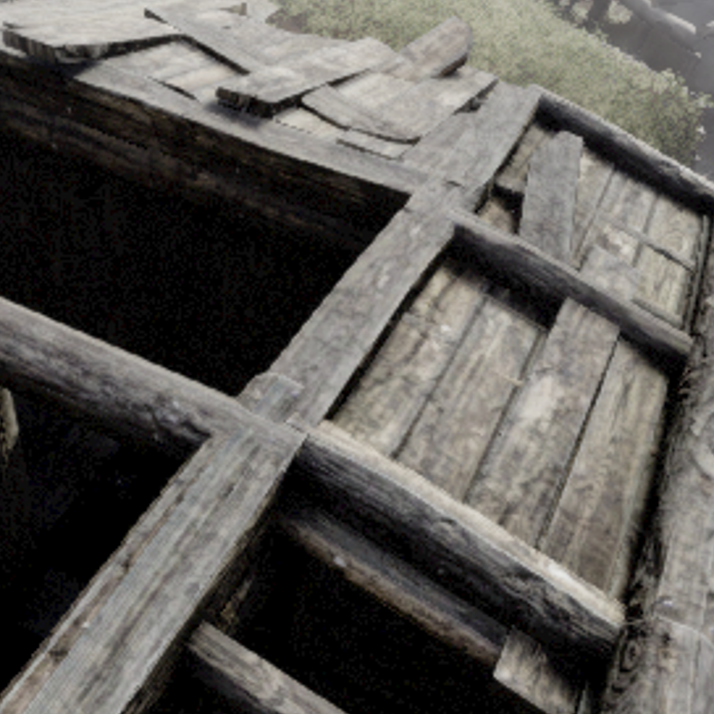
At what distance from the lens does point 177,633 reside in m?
3.43

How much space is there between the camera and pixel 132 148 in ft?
21.3

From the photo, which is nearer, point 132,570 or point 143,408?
point 132,570

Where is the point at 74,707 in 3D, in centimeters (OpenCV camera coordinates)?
(-99, 122, 313)

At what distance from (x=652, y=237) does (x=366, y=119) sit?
2.45m

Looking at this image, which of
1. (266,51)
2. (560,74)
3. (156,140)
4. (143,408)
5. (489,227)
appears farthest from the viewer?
(560,74)

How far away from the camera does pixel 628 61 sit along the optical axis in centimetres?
1910

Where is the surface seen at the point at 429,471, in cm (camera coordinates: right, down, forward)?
(38, 57, 445)

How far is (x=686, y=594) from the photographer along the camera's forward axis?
155 inches

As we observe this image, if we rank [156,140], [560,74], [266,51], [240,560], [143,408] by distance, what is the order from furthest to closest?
1. [560,74]
2. [266,51]
3. [156,140]
4. [143,408]
5. [240,560]

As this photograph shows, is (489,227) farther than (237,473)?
Yes

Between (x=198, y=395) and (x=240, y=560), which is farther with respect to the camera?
(x=198, y=395)

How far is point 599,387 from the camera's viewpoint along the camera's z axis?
5174 millimetres

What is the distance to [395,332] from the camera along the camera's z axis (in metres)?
4.96

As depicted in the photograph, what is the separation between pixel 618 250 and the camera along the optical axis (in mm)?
6248

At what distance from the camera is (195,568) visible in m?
3.57

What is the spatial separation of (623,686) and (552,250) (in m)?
3.04

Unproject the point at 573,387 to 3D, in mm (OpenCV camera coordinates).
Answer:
(1303, 160, 5027)

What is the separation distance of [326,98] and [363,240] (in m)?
1.43

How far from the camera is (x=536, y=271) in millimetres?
5473

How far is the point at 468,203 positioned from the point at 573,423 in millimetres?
1768

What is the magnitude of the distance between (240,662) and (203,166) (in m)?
3.90

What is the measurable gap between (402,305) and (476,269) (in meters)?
0.84
